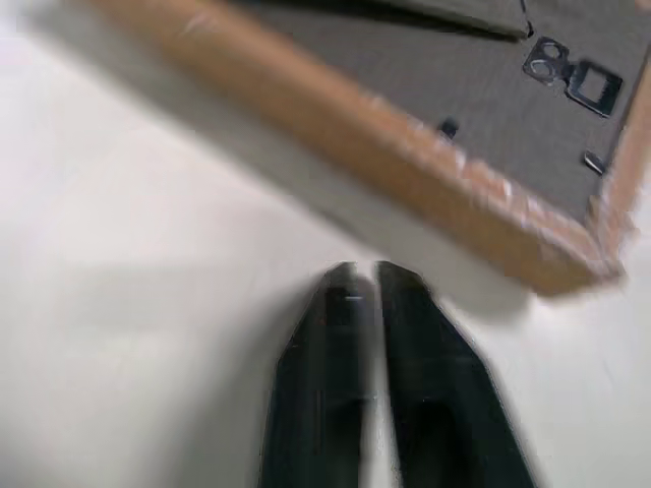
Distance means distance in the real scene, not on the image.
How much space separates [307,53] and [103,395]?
102 mm

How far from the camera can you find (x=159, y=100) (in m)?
0.119

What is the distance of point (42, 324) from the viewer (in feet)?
0.292

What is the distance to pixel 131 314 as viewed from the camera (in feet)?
0.306

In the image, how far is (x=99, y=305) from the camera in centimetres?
9.3

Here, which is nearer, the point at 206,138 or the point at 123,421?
the point at 123,421

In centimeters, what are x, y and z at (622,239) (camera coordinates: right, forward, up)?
(7.4, 9.9, 0.2)

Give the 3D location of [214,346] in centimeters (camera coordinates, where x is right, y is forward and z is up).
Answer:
(-2.5, 9.1, -2.3)

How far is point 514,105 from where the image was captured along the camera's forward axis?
0.377 ft

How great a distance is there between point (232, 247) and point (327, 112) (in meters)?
0.042

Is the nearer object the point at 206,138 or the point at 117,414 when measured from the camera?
the point at 117,414

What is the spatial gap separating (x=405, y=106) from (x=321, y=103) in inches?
1.03

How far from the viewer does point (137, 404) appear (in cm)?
8.5

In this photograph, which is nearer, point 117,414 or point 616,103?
point 117,414

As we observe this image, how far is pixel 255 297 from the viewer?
98mm

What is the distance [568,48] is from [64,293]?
0.543 feet

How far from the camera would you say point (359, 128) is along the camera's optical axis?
0.098 m

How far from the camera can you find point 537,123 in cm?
11.4

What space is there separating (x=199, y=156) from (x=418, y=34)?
74 mm

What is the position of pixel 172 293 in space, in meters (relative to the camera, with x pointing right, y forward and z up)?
(-0.037, 0.097, -0.012)
